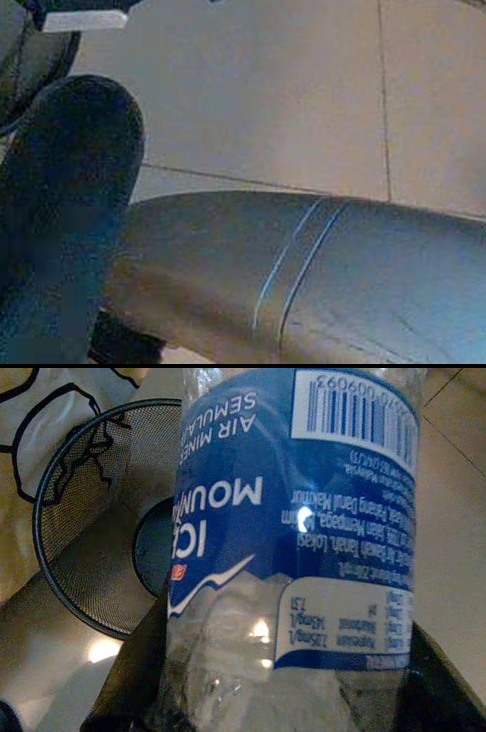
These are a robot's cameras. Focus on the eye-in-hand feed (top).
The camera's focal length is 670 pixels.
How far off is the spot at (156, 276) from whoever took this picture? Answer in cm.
33.7 centimeters
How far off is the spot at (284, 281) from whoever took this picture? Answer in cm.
28.0 centimeters
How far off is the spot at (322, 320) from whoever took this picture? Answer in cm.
26.5 centimeters
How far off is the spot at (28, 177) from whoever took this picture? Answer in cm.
7.6 centimeters
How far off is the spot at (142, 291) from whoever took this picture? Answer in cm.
34.9 centimeters
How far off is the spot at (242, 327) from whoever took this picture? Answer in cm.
29.2 centimeters
